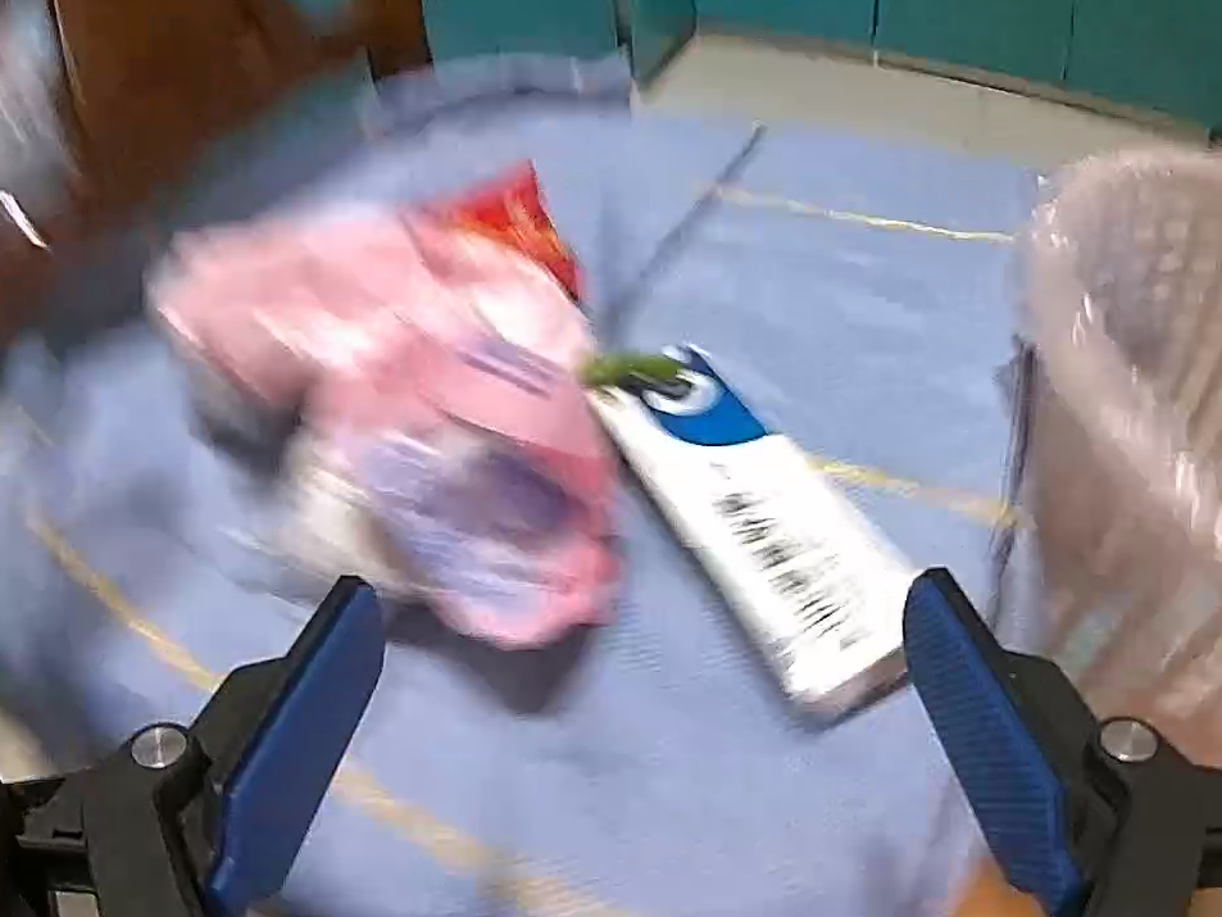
Q1. Consider the white box at [763, 532]. Is the pink wrappers at [455, 417] to its right or its left in the image?
A1. left

Q2. Please say whether the white box at [763, 532] is narrow enough for gripper fingers that open to 2.8 inches.
A2. Yep

Q3. Please state how far the blue cloth at [635, 776] has to travel left/right, up/down and forward/back, in directions relative to the camera, to get to the pink wrappers at [455, 417]. Give it in inches. Use signs: + is right and down and forward.
A3. (-1.8, -3.5, +0.7)

Q4. Toward the blue cloth at [635, 776], does the white box at [763, 532] need to move up or down in the image?
A4. down

